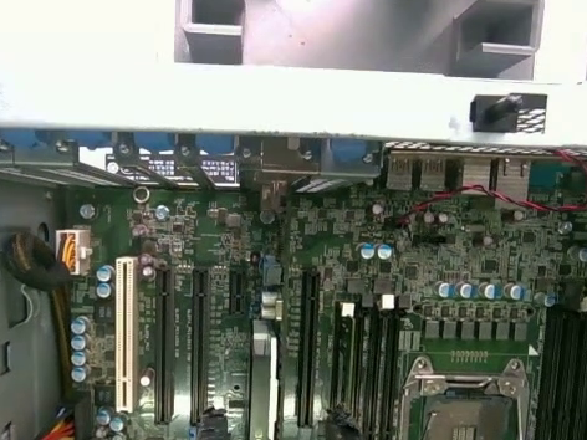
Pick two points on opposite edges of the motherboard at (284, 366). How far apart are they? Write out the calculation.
Real size ~ 27.7 cm
Opposite edges: (73, 385), (549, 344)
Size in pixels = sqrt((549 - 73)**2 + (385 - 344)**2) = 478 px
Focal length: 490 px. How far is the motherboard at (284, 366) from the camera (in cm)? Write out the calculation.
Distance = focal length * real size / size in pixels = 490 * 27.7 / 478 = 28.4 cm
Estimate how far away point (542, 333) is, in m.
0.28
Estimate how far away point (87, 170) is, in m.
0.19
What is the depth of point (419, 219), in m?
0.27
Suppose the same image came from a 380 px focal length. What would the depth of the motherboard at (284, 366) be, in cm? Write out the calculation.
Distance = focal length * real size / size in pixels = 380 * 27.7 / 478 = 22.0 cm
